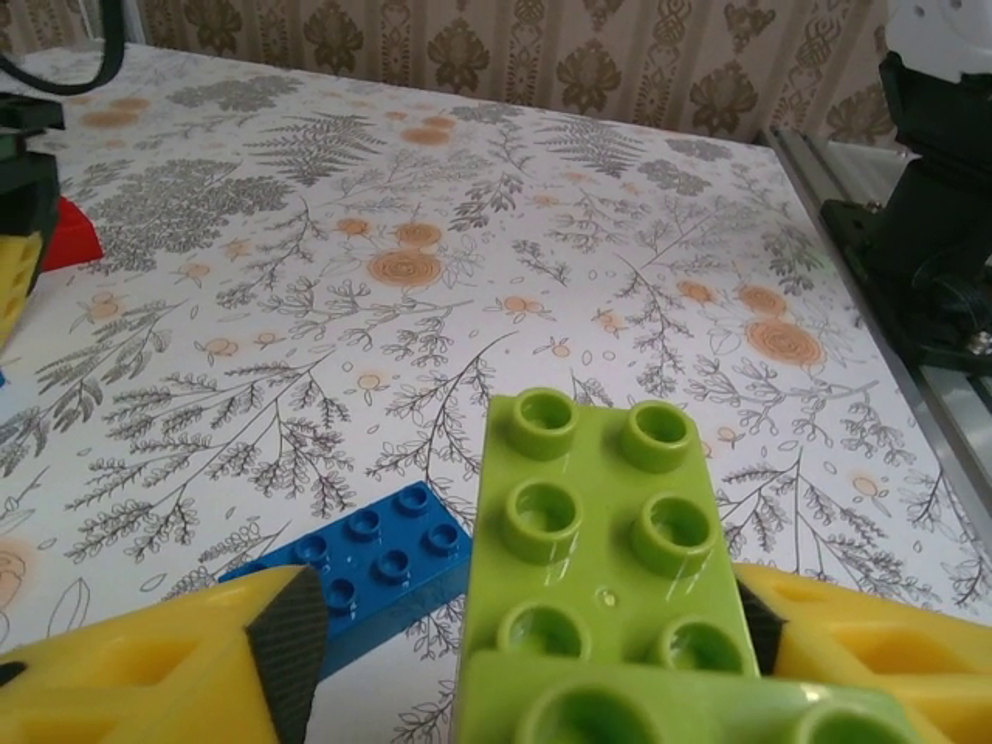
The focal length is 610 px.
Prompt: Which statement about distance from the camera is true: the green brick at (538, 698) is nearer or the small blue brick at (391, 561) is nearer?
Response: The green brick is nearer

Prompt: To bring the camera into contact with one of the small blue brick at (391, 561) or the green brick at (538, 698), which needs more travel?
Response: The small blue brick

